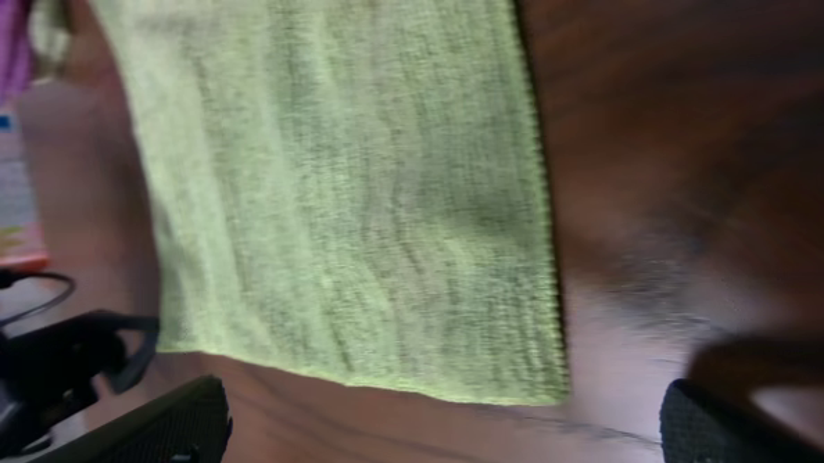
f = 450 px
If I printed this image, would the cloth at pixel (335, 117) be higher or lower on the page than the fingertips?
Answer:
Higher.
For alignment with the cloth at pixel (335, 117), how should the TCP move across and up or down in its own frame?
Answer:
Left 3.8 cm / up 4.7 cm.
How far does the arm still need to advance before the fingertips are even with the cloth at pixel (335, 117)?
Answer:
9.4 cm.
